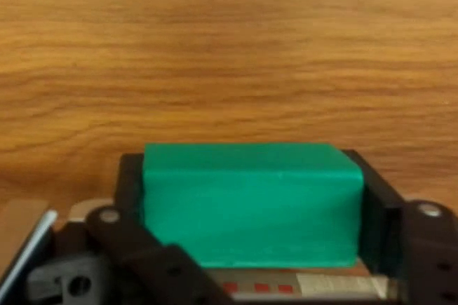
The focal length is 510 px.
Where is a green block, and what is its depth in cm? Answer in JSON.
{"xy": [253, 215], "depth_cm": 14.7}
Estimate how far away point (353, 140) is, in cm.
21.3
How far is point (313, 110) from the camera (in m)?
0.21
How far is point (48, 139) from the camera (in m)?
0.22
